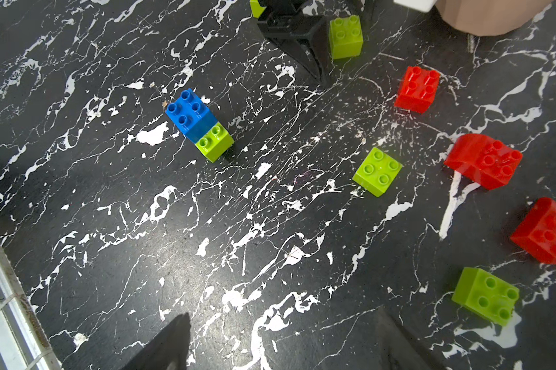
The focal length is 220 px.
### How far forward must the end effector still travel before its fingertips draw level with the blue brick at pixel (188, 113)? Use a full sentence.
Along the tool axis, the blue brick at pixel (188, 113) sits beyond the tool tip by 5.9 inches.

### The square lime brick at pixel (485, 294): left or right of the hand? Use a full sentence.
In the photo, the square lime brick at pixel (485, 294) is found to the right of the gripper.

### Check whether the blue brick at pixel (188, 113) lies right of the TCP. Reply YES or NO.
NO

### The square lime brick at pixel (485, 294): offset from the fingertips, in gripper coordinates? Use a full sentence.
The hand-frame displacement from the fingertips to the square lime brick at pixel (485, 294) is 6.4 inches right, 2.2 inches down and 2.7 inches forward.

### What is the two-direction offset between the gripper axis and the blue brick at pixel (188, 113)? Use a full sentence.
To center the blue brick at pixel (188, 113) on the tool axis, the gripper moves 3.5 inches left and 2.5 inches up.

